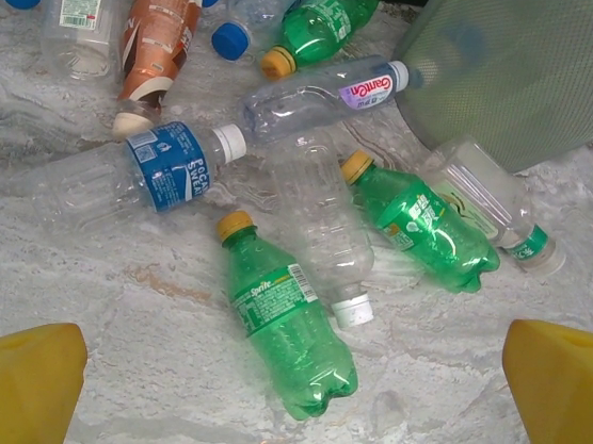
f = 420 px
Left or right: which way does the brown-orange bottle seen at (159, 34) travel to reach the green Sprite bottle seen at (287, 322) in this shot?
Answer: right
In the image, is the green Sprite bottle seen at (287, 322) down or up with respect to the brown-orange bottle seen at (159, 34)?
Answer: down
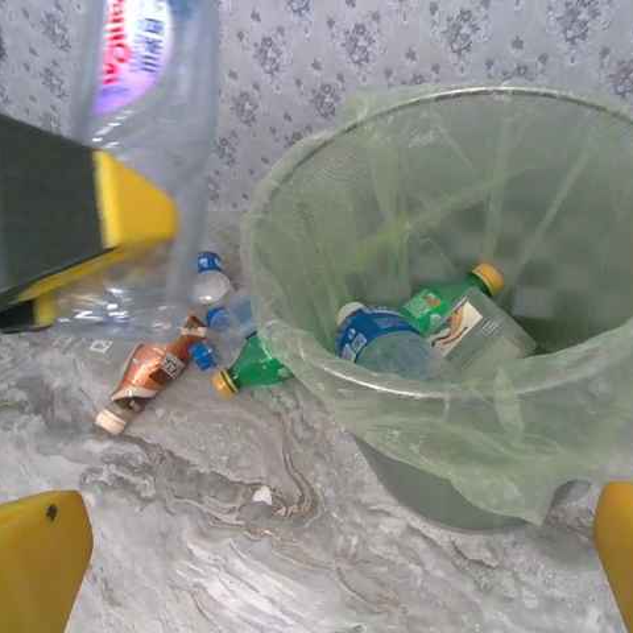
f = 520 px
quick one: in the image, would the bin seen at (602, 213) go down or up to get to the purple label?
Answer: up
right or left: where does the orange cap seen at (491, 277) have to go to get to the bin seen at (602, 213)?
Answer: right
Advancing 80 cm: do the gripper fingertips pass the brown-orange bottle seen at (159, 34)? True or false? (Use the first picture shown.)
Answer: true
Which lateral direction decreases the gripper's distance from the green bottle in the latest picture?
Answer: right
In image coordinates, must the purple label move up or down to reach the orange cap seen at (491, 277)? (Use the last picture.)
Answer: down
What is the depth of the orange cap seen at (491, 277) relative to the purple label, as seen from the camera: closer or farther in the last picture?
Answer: farther
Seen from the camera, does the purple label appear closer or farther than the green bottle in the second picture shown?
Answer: closer
